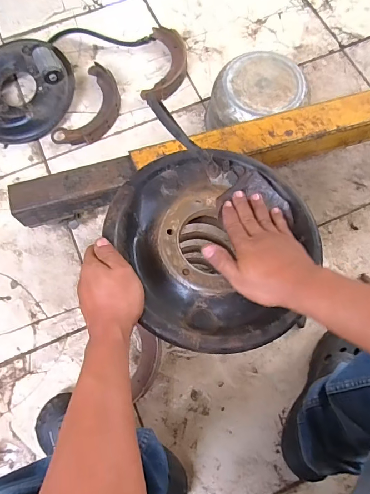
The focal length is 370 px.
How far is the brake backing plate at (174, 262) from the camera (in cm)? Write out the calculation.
Edges: (101, 232), (319, 233)
Actual span across the line of sight ≈ 27.2 cm
Span in pixels = √((319 - 101)² + (233 - 232)²) = 218 px
Distance = focal length · actual span / span in pixels = 370 · 27.2 / 218 = 46.2 cm
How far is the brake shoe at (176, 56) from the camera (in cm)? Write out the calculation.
Edges: (174, 29), (160, 101)
Actual span across the line of sight ≈ 18.5 cm
Span in pixels = √((174 - 160)² + (101 - 29)²) = 73 px
Distance = focal length · actual span / span in pixels = 370 · 18.5 / 73 = 93.8 cm
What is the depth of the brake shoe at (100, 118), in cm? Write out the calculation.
Edges: (103, 66), (58, 144)
Actual span across the line of sight ≈ 22.1 cm
Span in pixels = √((103 - 58)² + (144 - 66)²) = 90 px
Distance = focal length · actual span / span in pixels = 370 · 22.1 / 90 = 90.9 cm
